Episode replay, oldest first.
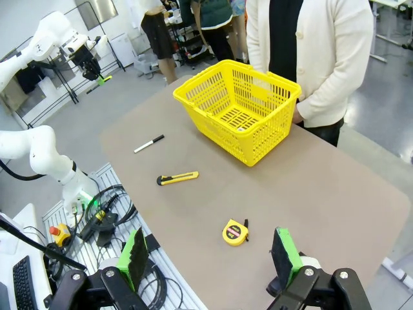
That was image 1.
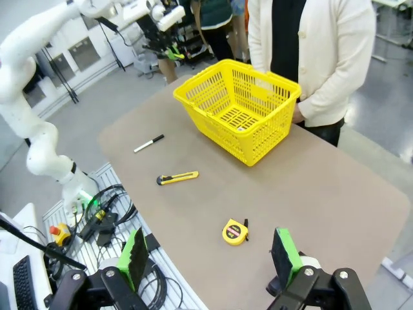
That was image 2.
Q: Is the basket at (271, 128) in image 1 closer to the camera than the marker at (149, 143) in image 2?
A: yes
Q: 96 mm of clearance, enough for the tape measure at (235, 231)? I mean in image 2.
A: yes
